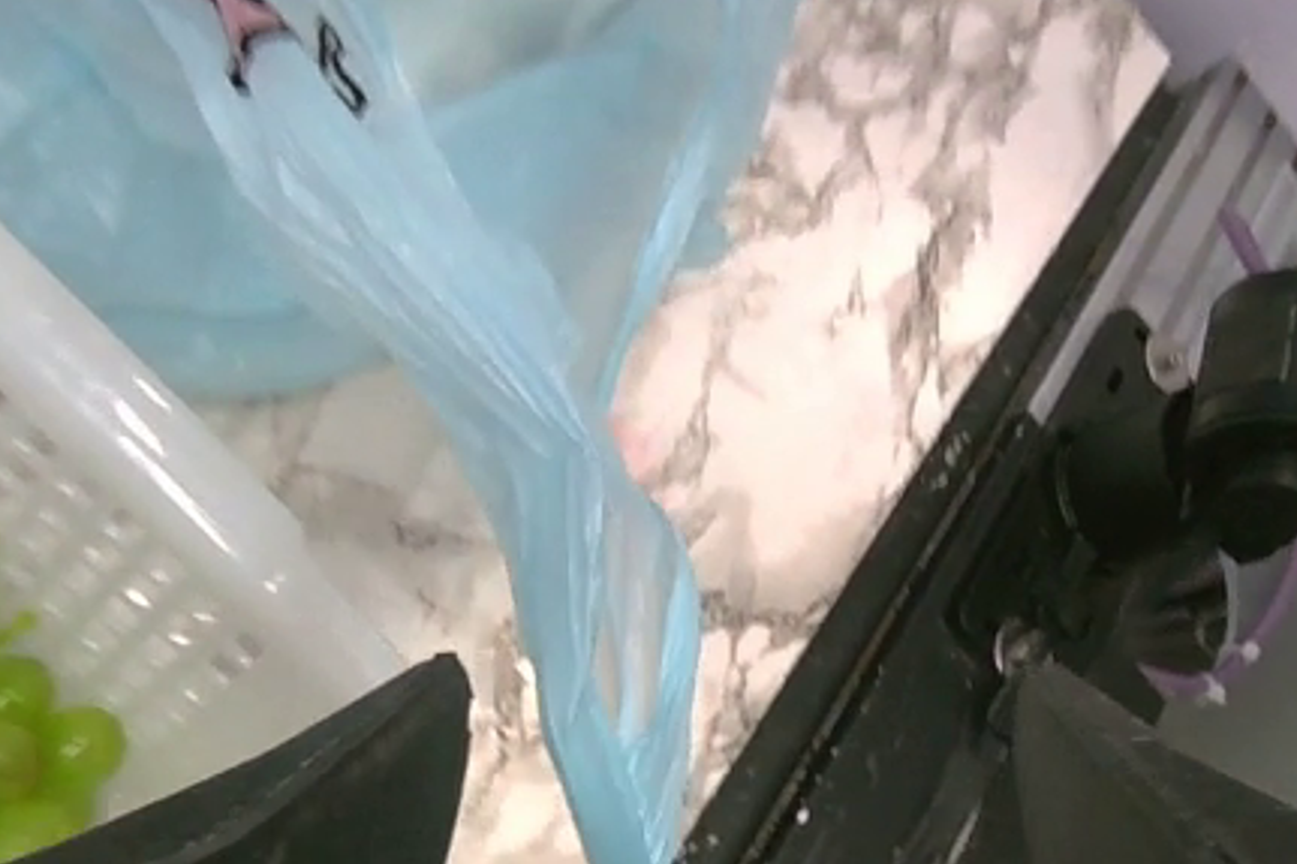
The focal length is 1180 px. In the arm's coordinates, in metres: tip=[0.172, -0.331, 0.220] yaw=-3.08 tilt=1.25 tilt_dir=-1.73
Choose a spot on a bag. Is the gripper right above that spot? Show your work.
Bag: pixel (585, 49)
Where the gripper would land: (632, 726)
Offset right in the picture ≈ 0.051 m (as if seen from straight overhead; perspective puts the point's pixel left of the landing spot)
Offset up in the picture ≈ 0.260 m
Picture right, in the arm's axes = (cos(yaw), sin(yaw)) = (cos(-3.08), sin(-3.08)) = (-0.998, -0.062)
Picture up, in the arm's axes = (-sin(yaw), cos(yaw)) = (0.062, -0.998)
Move = offset right · picture right + offset up · picture up = 0.051 · (-0.998, -0.062) + 0.260 · (0.062, -0.998) = (-0.035, -0.263) m
New position = tip + move = (0.172, -0.331) + (-0.035, -0.263) = (0.137, -0.594) m
Distance to move = √((-0.035)² + (-0.263)²) = 0.265 m
Lined up (within 0.02 m)? 0.265 ≥ 0.02, so no
